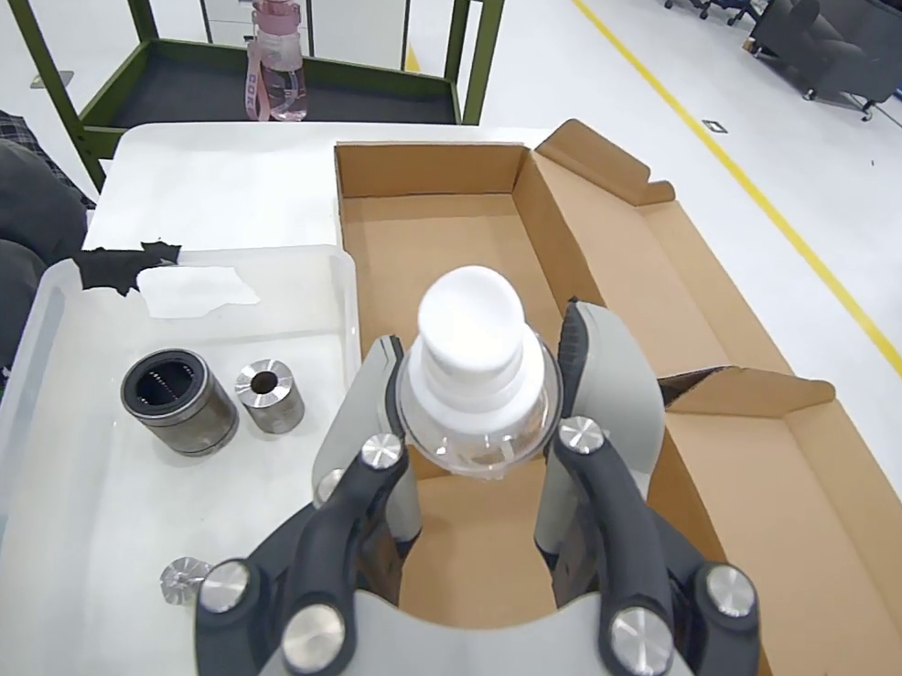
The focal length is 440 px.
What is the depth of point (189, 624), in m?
0.265
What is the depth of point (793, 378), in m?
0.383
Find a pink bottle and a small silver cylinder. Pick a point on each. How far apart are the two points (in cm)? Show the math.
Pink bottle: at (274, 90), depth ≈ 82.0 cm
Small silver cylinder: at (266, 388), depth ≈ 31.9 cm
Offset in the image plane ≈ 57.6 cm
Depth offset = 82.0 − 31.9 = 50.1 cm
Straight-line distance = √(offset in the image plane² + depth offset²) = √(57.6² + 50.1²) = 76.3 cm
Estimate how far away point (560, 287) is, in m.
0.451
